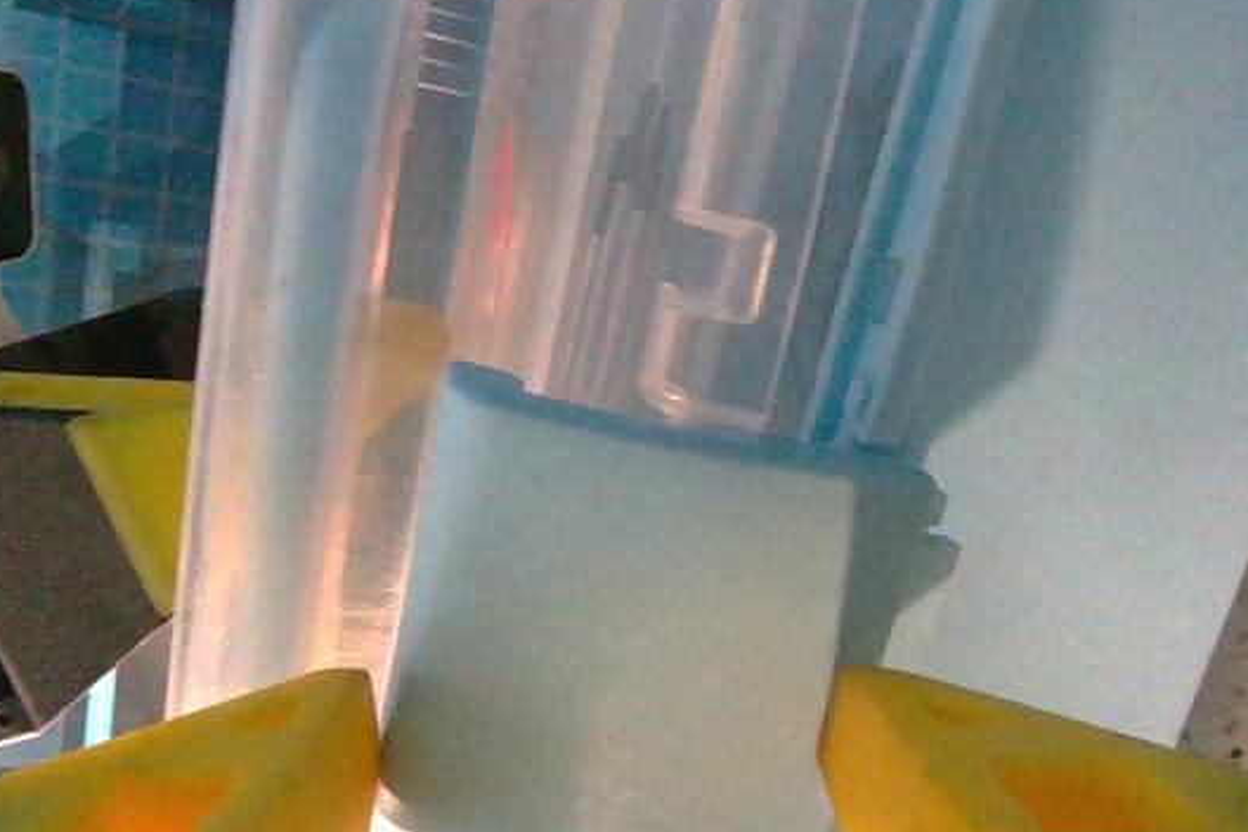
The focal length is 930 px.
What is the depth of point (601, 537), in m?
0.086
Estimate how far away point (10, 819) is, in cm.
6.3
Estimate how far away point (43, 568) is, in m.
0.145
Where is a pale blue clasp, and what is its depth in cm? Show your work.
Pixel: (613, 648)
Opposite edges: (408, 598), (833, 676)
Size in pixels = √((833 - 408)² + (676 - 598)²) = 432 px
True size ≈ 4.2 cm
Depth = focal length · true size / size in pixels = 930 · 4.2 / 432 = 9.0 cm
